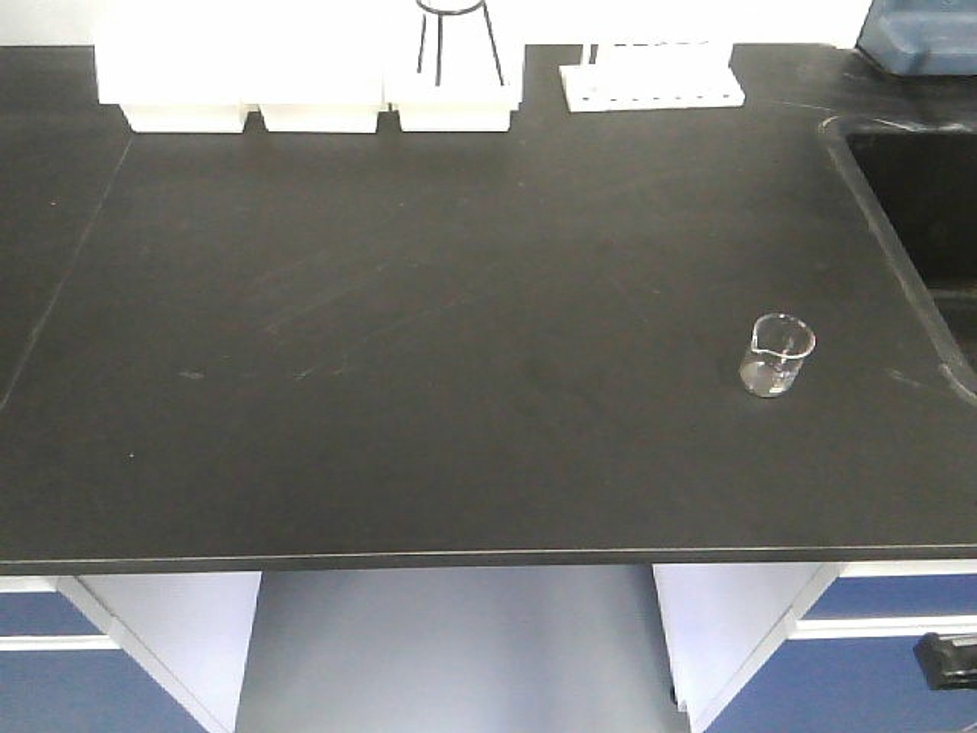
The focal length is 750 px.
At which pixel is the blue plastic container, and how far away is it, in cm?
(904, 37), 97.2 cm
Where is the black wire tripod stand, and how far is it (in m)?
(438, 31), 1.004 m
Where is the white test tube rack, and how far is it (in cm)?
(628, 74), 93.8 cm
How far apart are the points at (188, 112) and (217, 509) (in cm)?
51.9
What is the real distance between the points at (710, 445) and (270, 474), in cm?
35.9
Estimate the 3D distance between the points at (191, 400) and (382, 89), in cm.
42.3
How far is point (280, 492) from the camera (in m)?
0.59
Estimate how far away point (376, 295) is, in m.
0.72
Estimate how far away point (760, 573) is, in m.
0.83
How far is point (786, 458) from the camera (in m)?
0.61
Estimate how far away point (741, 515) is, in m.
0.58
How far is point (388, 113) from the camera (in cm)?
90.9
